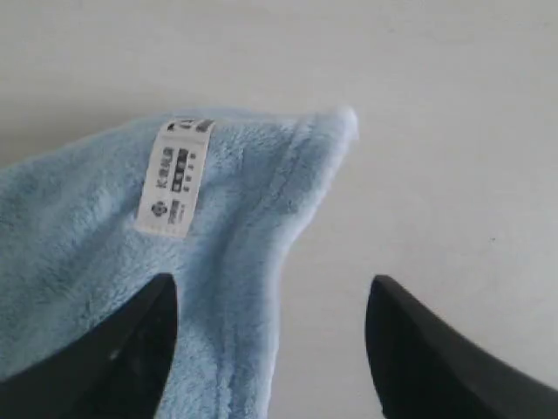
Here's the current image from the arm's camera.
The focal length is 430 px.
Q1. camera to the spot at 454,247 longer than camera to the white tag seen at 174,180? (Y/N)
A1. Y.

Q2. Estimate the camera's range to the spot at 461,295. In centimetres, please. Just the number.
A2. 24.6

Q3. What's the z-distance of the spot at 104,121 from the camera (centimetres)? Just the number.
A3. 21.4

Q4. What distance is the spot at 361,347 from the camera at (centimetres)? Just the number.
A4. 22.6

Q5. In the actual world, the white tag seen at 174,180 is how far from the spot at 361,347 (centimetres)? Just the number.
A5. 12.9

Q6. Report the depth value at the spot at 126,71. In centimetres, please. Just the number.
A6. 22.2

